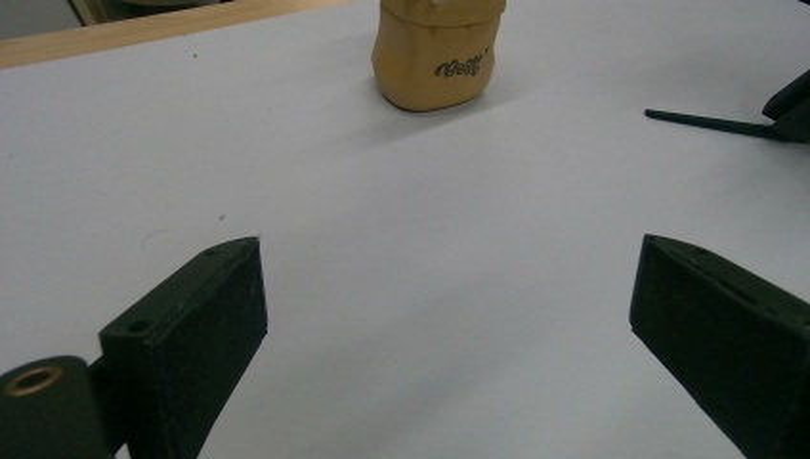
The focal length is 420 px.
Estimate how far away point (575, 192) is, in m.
0.24
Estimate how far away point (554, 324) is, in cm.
18.9
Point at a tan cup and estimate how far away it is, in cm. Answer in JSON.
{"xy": [434, 46], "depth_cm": 24.8}
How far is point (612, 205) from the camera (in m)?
0.24
